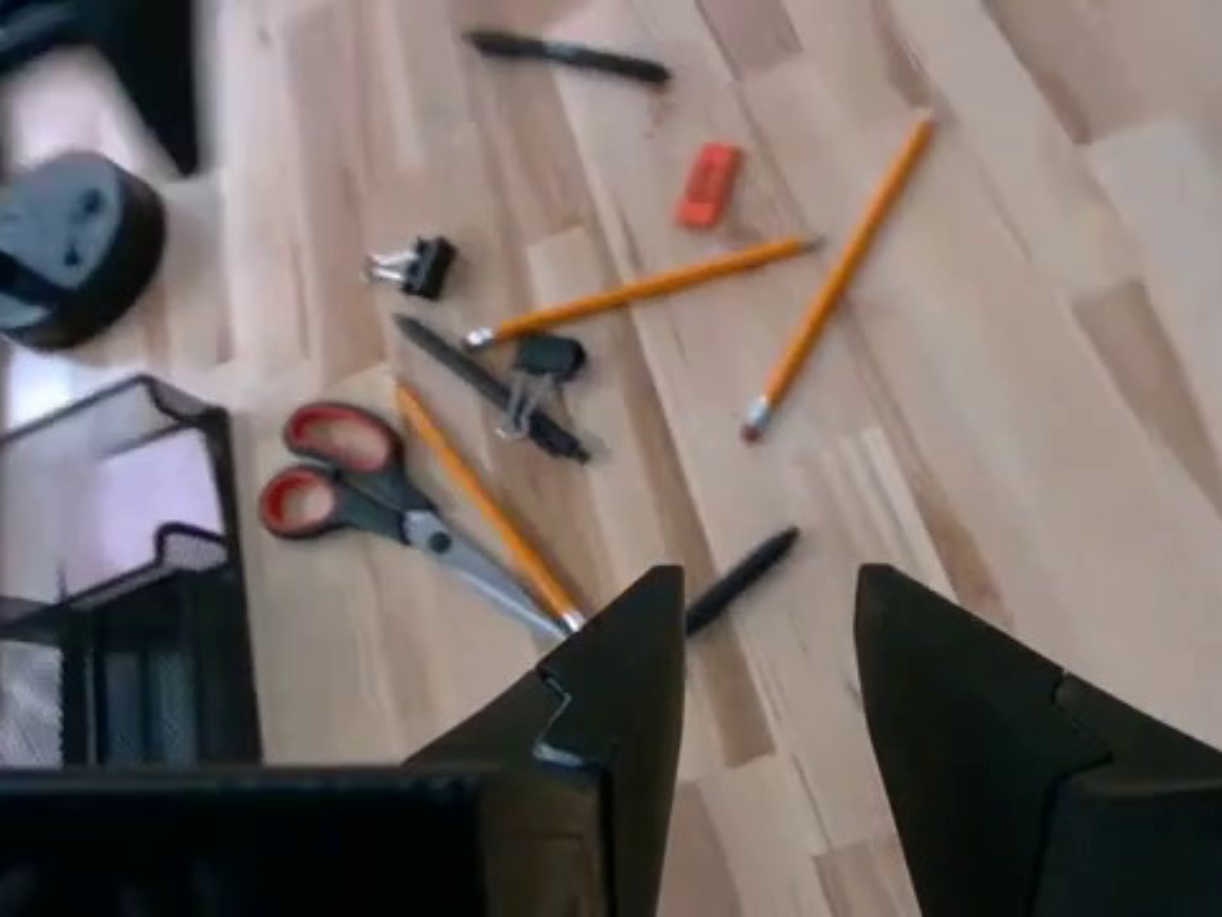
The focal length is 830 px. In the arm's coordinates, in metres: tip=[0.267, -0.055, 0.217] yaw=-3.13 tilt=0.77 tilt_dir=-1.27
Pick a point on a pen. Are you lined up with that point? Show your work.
Pen: pixel (737, 579)
Where the gripper would land if it went straight down: (900, 734)
Offset right in the picture: about -0.062 m
Offset up in the picture: about 0.063 m
Picture right, in the arm's axes = (cos(yaw), sin(yaw)) = (cos(-3.13), sin(-3.13)) = (-1.000, -0.012)
Picture up, in the arm's axes = (-sin(yaw), cos(yaw)) = (0.012, -1.000)
Move = offset right * picture right + offset up * picture up = -0.062 * (-1.000, -0.012) + 0.063 * (0.012, -1.000) = (0.063, -0.062) m
New position = tip + move = (0.267, -0.055) + (0.063, -0.062) = (0.330, -0.117) m
Length of the move = sqrt(0.063^2 + (-0.062)^2) = 0.088 m
Lined up (within 0.02 m)? 0.088 >= 0.02, so no
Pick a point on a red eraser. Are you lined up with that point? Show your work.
Red eraser: pixel (706, 179)
Where the gripper would land if it went straight down: (900, 734)
Offset right in the picture: about -0.073 m
Offset up in the picture: about 0.270 m
Picture right, in the arm's axes = (cos(yaw), sin(yaw)) = (cos(-3.13), sin(-3.13)) = (-1.000, -0.012)
Picture up, in the arm's axes = (-sin(yaw), cos(yaw)) = (0.012, -1.000)
Move = offset right * picture right + offset up * picture up = -0.073 * (-1.000, -0.012) + 0.270 * (0.012, -1.000) = (0.076, -0.269) m
New position = tip + move = (0.267, -0.055) + (0.076, -0.269) = (0.343, -0.324) m
Length of the move = sqrt(0.076^2 + (-0.269)^2) = 0.280 m
Lined up (within 0.02 m)? 0.280 >= 0.02, so no
